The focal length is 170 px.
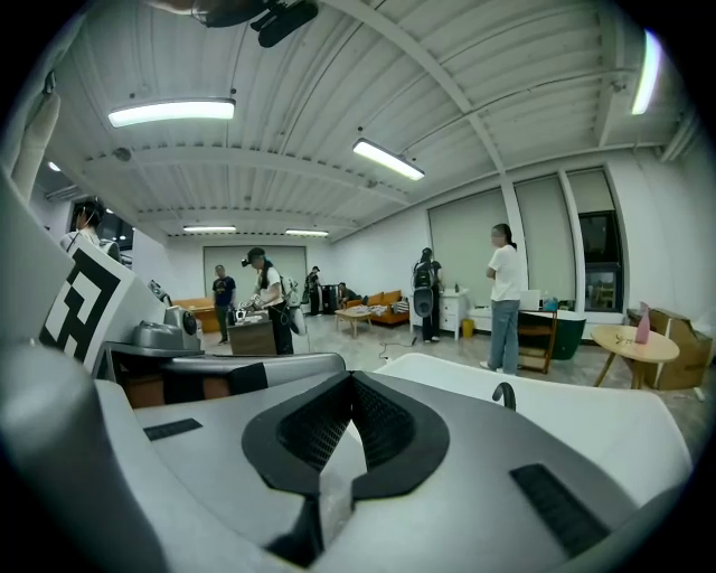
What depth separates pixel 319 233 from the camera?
4.255 meters

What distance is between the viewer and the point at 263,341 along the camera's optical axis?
1.608m

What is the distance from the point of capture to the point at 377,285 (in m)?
4.532

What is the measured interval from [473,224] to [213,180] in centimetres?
448.9

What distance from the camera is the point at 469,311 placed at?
268.0 cm

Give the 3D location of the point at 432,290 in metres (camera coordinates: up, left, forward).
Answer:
(-0.057, -1.185, 2.502)

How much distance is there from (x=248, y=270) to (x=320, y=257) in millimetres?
2298

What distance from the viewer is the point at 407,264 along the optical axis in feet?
12.391

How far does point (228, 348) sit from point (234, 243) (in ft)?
10.535

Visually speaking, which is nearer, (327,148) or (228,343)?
(327,148)

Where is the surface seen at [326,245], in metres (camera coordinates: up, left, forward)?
(1.408, 1.033, 5.639)

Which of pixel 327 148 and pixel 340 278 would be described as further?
pixel 340 278

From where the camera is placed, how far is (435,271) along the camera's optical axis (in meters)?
2.503

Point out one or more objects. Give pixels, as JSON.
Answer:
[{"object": "spout", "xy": [505, 394]}]

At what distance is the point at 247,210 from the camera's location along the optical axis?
3.110m

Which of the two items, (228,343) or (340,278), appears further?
(340,278)

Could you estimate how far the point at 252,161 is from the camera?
5.260 ft

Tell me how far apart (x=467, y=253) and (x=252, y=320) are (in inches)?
138.95
